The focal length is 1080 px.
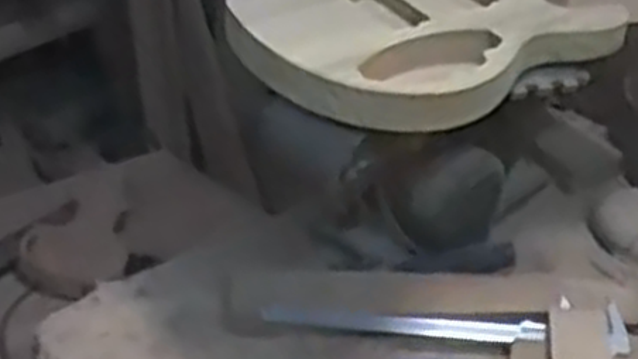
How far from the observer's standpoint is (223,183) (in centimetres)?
192.7

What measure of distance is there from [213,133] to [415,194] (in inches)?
30.97

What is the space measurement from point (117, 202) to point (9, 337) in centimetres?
28.7

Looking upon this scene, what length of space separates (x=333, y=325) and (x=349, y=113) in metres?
0.258

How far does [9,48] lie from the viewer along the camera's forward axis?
186.1cm

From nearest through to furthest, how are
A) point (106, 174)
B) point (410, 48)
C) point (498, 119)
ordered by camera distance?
point (410, 48), point (498, 119), point (106, 174)

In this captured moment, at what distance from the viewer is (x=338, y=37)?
3.424ft

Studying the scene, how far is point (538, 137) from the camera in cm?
139.7

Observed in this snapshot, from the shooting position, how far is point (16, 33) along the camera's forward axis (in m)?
1.847

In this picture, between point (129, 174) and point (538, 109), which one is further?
point (129, 174)

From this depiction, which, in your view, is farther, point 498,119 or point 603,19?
point 498,119

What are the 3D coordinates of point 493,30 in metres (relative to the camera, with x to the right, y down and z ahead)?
(0.172, -0.147, 1.066)

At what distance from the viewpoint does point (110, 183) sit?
1.853 metres

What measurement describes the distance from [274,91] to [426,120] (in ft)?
0.477

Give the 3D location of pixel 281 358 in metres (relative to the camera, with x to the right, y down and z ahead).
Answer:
(-0.038, 0.181, 1.111)

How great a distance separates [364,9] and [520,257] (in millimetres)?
344

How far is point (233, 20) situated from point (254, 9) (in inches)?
2.31

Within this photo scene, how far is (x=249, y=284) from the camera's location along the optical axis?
3.857 feet

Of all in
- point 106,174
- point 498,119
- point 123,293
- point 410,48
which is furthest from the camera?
point 106,174

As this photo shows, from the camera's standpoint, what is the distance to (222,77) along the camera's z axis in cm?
179.3

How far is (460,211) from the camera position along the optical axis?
117.5 centimetres

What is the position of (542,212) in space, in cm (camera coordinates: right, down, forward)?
(28.6, 4.2, 138.9)

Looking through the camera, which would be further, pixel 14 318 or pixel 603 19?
pixel 14 318
